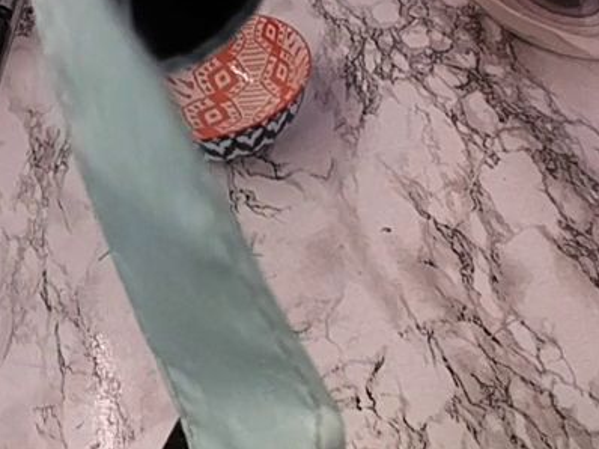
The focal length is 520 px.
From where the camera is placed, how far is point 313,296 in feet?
0.89

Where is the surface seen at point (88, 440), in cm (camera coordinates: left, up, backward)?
(10.4, -11.3, -23.5)

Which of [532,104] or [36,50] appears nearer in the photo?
[532,104]

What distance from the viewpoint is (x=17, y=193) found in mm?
335

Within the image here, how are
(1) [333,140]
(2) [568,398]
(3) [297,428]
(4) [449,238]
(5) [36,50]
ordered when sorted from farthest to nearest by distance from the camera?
(5) [36,50]
(1) [333,140]
(4) [449,238]
(2) [568,398]
(3) [297,428]

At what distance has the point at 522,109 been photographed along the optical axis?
33.2cm

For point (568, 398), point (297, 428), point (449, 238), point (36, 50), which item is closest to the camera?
point (297, 428)

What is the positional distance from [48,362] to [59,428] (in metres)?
0.04

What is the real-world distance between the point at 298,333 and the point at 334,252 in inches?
2.02

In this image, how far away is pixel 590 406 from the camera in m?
0.22

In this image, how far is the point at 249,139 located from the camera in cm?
28.2

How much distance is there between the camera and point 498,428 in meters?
0.22

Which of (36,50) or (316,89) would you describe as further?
(36,50)

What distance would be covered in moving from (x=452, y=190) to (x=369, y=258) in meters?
0.07

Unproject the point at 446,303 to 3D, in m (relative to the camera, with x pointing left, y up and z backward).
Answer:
(-0.076, -0.042, -0.262)

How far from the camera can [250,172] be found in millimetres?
324

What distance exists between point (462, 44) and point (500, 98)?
65 millimetres

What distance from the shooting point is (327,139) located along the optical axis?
33.4 cm

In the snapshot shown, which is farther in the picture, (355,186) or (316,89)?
(316,89)

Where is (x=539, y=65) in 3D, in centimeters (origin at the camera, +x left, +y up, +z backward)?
(-18.6, 11.6, -35.6)

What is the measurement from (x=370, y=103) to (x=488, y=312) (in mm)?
166

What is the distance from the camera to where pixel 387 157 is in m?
0.32

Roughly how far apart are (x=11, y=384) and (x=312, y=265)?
7.24 inches
